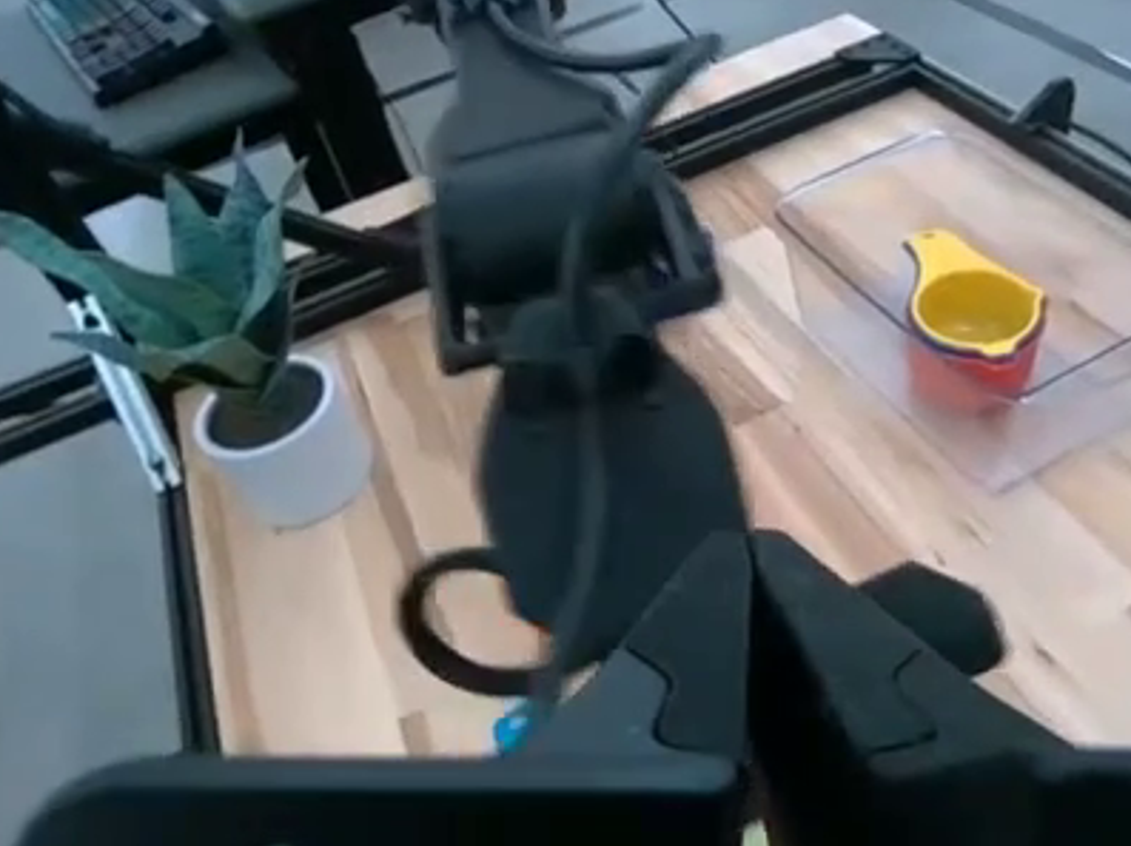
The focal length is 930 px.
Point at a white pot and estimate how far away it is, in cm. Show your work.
Position in the image: (294, 477)
Endpoints: (228, 478), (355, 412)
Apparent size = sqrt((355 - 228)**2 + (478 - 412)**2) = 143 px
Actual size ~ 8.9 cm
Distance from the camera = focal length * actual size / apparent size = 930 * 8.9 / 143 = 57.9 cm
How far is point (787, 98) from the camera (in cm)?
90.2
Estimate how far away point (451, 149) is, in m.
0.295
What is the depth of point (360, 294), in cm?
78.4
